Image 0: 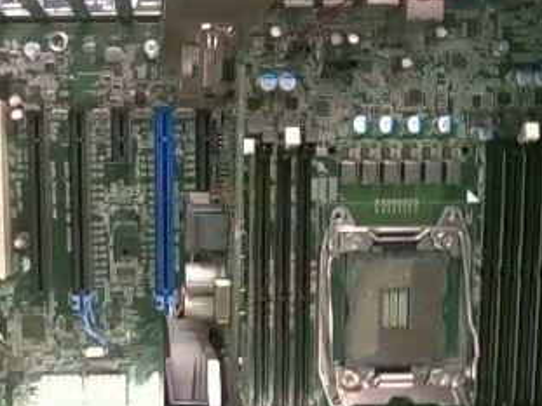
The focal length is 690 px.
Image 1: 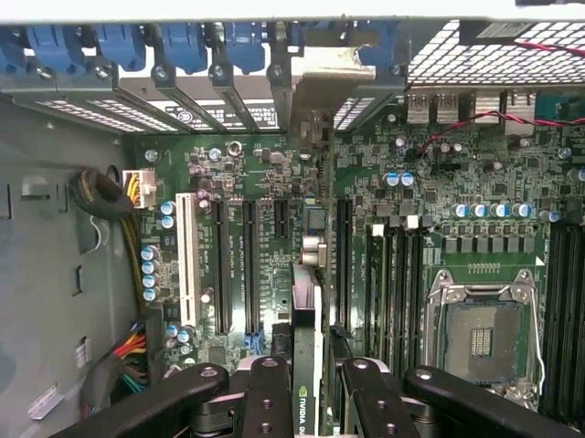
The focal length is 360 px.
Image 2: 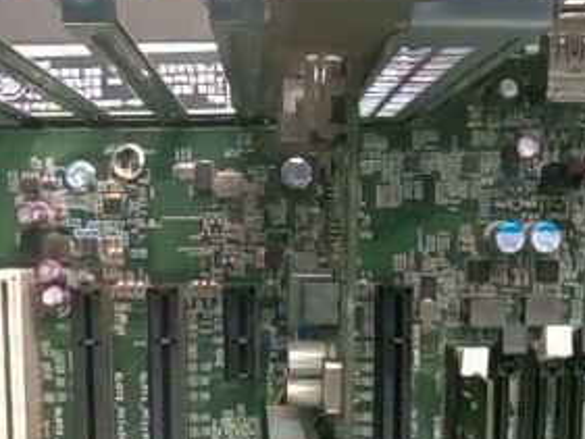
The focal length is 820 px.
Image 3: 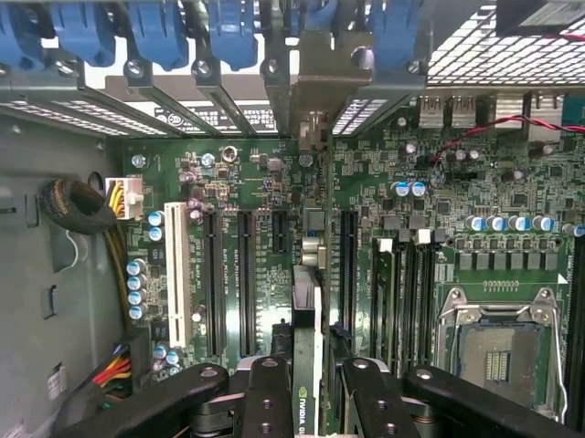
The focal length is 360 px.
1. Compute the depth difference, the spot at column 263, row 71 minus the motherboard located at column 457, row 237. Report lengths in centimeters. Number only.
-11.2
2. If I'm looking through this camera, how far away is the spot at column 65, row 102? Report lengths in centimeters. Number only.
12.2
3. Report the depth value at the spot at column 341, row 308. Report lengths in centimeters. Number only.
22.1
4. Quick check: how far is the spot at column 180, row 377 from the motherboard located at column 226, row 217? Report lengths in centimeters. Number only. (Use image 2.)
4.6
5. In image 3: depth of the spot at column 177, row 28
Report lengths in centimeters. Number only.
9.3
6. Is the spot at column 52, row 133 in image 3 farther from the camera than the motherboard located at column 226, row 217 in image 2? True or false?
false
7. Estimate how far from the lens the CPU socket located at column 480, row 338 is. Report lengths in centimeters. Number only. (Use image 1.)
24.6
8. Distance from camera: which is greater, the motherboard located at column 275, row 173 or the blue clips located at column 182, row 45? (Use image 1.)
motherboard
